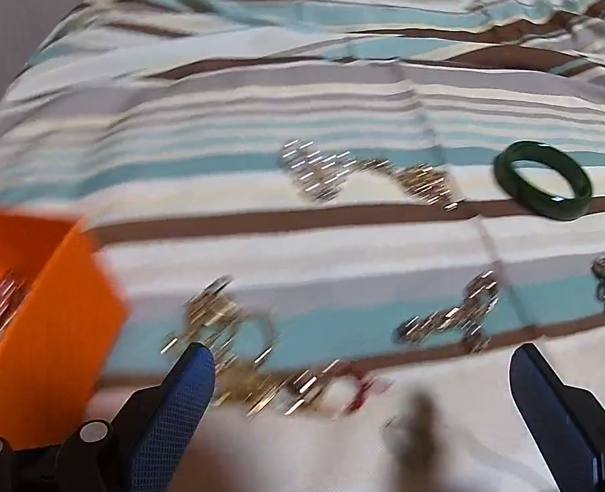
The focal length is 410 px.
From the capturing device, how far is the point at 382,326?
0.173 metres

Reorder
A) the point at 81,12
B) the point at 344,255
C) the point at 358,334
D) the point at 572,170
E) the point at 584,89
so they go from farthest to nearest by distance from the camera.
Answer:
1. the point at 81,12
2. the point at 584,89
3. the point at 572,170
4. the point at 344,255
5. the point at 358,334

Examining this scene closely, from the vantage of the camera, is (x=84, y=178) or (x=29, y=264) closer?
(x=29, y=264)

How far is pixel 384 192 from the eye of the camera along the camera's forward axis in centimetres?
23.4

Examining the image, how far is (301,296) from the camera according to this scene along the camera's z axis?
0.185 m

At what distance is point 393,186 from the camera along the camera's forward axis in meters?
0.237

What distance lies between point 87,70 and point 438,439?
0.474 m

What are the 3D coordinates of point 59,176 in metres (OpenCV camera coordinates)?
(-0.174, -0.047, 0.249)

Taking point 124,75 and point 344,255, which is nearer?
point 344,255

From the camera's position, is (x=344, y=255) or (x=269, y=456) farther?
(x=344, y=255)

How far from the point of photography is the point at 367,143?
26.3 centimetres

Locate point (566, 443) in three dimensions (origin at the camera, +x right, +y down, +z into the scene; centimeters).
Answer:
(5.6, 4.4, 6.7)

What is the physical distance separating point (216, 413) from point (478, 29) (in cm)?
91.8

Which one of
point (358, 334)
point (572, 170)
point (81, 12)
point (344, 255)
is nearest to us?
point (358, 334)

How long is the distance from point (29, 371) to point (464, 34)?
91.6cm

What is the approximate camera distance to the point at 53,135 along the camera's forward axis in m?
0.282

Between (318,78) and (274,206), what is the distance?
0.156 metres

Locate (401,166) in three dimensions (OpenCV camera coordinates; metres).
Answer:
(0.062, -0.051, 0.249)

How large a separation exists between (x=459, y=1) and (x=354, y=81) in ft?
2.261

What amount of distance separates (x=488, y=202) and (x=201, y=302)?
17.3 centimetres

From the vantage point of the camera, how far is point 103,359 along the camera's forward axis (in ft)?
0.517

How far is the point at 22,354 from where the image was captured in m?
0.108

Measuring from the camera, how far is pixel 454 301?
18.0 centimetres
